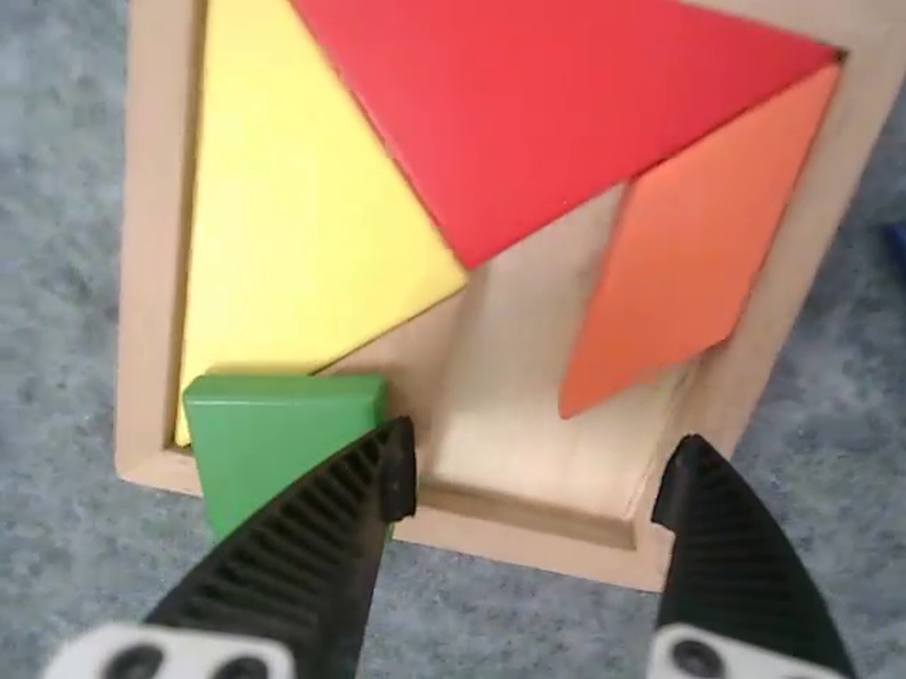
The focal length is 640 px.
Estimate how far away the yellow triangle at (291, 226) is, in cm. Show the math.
Real size ≈ 4.4 cm
Edges: (192, 219), (440, 238)
Apparent size = sqrt((440 - 192)^2 + (238 - 219)^2) = 249 px
Distance = focal length * real size / apparent size = 640 * 4.4 / 249 = 11.3 cm
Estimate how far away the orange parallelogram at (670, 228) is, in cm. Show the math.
Real size ≈ 2.7 cm
Edges: (620, 208), (760, 266)
Apparent size = sqrt((760 - 620)^2 + (266 - 208)^2) = 152 px
Distance = focal length * real size / apparent size = 640 * 2.7 / 152 = 11.4 cm
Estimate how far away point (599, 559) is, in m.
0.14
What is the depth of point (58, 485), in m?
0.14
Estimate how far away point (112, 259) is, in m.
0.12
